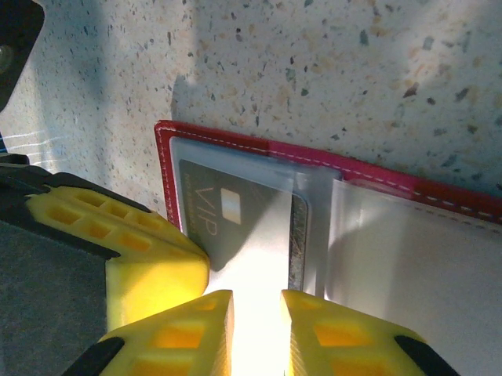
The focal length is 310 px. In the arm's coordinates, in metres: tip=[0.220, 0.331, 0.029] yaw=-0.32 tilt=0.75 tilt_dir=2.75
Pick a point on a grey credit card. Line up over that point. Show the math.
Grey credit card: pixel (234, 219)
Spot straight below the gripper: (281, 285)
Error right in the picture: about -0.020 m
Error up in the picture: about 0.018 m
Picture right, in the arm's axes = (cos(yaw), sin(yaw)) = (cos(-0.32), sin(-0.32)) = (0.949, -0.315)
Picture up, in the arm's axes = (-sin(yaw), cos(yaw)) = (0.315, 0.949)
Move = error right * picture right + error up * picture up = -0.020 * (0.949, -0.315) + 0.018 * (0.315, 0.949) = (-0.013, 0.023) m
Goal = tip + move = (0.220, 0.331) + (-0.013, 0.023) = (0.207, 0.354) m
Length of the move = sqrt((-0.013)^2 + 0.023^2) = 0.026 m
Lined up to begin with (within 0.02 m)? 0.026 >= 0.02, so no
